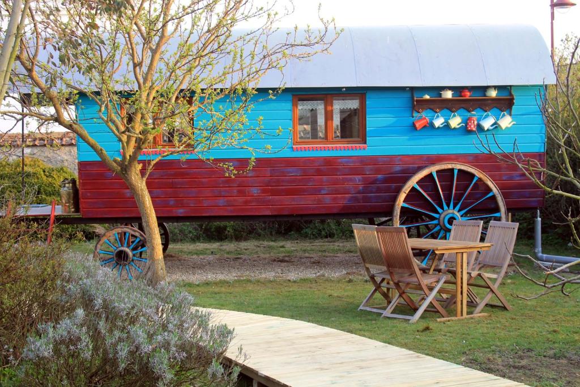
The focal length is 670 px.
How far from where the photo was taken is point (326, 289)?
29.0ft

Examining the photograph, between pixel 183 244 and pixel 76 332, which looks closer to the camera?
pixel 76 332

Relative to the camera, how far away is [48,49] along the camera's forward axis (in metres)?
9.66

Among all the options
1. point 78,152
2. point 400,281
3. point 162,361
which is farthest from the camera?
point 78,152

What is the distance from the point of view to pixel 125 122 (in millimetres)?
7492

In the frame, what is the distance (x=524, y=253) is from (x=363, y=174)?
10.8 feet

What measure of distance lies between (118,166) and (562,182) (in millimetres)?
7862

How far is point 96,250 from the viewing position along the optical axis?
974 cm

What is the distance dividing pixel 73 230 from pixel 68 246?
9773 mm

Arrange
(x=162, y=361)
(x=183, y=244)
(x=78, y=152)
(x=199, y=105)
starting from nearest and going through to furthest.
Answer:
(x=162, y=361)
(x=199, y=105)
(x=78, y=152)
(x=183, y=244)

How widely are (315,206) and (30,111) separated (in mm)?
4335

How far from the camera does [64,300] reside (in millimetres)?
3889

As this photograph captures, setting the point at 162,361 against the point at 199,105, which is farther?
the point at 199,105

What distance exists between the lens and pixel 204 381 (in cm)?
359

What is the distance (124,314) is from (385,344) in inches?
75.8

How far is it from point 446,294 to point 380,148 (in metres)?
3.22

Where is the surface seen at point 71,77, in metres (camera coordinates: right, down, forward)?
(-3.07, -1.62, 9.43)

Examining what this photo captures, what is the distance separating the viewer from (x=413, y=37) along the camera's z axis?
10492mm

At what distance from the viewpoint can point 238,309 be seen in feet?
24.4

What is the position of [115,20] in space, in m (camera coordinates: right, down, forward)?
(-1.86, -1.85, 7.17)

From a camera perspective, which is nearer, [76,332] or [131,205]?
[76,332]

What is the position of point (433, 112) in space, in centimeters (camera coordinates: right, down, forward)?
(217, -123, 1020)

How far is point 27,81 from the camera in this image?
7.77 m
